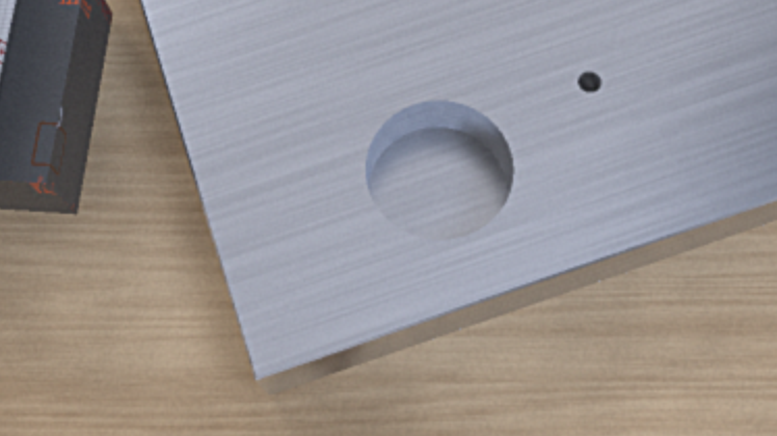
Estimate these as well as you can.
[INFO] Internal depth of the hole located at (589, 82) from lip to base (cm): 0.7 centimetres
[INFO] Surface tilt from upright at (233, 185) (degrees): 90 deg
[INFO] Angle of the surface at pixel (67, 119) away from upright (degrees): 2 deg
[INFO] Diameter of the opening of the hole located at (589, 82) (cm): 0.5 centimetres
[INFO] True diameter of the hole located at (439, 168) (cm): 2.9 centimetres
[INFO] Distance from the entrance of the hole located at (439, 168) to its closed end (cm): 1.5 centimetres
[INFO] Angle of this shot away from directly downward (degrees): 17 deg
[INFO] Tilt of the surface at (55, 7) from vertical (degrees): 90 deg
